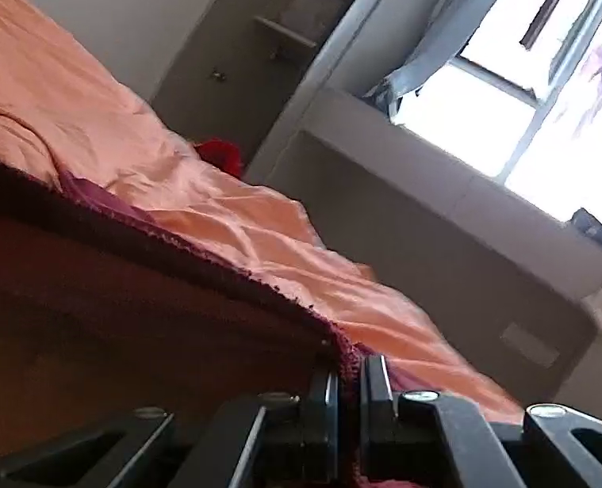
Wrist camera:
Operator: Relative to the camera, is the point at <119, 32> farther off than the point at <135, 124>?
Robot: yes
Operator: Tell me how far it is between the point at <161, 136> and the point at <135, 124>. [feet]
Robot: 0.3 feet
Operator: Which of these two is further from the camera: the point at <488, 128>, the point at <161, 136>?
Robot: the point at <488, 128>
Operator: Estimate the depth separation of the point at <363, 228> relative to the point at <418, 157>. [feet]
Robot: 2.0 feet
Operator: For the log: distance between the point at <285, 43> and the point at <418, 157>, in feet?
Robot: 3.2 feet
Operator: Distance between the point at <363, 228> and the point at <119, 32> please
[feet]
Robot: 4.5 feet
Operator: Find the depth of the point at <285, 43>. [feet]
Robot: 8.7 feet
